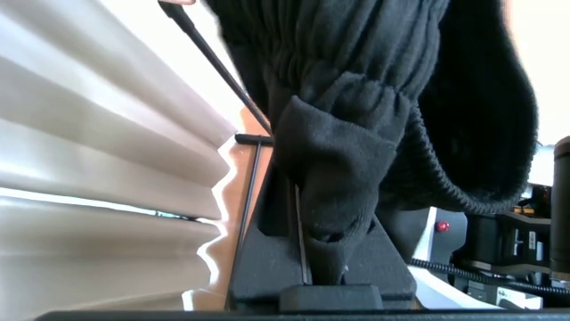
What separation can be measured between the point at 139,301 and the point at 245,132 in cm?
76.8

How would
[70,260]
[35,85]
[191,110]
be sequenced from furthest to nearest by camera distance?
[191,110]
[70,260]
[35,85]

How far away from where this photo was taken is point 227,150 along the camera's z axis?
1.296 metres

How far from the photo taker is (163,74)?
79.6cm

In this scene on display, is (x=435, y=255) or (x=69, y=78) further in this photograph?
(x=435, y=255)

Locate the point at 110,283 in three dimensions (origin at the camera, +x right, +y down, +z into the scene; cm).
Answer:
(-42.8, 30.7, 72.0)

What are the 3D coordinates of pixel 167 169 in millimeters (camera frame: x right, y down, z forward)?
(-368, 27, 937)

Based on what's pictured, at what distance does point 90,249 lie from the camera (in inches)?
27.96

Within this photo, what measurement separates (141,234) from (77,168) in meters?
0.296

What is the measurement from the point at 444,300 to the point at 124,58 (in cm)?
99.1

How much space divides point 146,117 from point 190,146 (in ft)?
0.649

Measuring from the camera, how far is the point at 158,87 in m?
0.818

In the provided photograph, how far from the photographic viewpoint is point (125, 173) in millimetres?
742

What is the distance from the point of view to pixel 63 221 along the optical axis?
592 mm

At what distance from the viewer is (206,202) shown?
1.111 meters

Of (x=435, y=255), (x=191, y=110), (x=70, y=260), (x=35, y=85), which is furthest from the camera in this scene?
(x=191, y=110)

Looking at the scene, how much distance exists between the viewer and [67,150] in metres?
0.600

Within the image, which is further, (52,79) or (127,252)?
(127,252)

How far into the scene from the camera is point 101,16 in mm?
590

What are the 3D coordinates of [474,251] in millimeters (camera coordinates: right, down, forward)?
(525, 246, 781)

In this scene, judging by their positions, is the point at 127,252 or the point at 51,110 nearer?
the point at 51,110

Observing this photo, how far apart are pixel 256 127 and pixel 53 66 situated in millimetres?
826

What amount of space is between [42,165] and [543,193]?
3.937ft
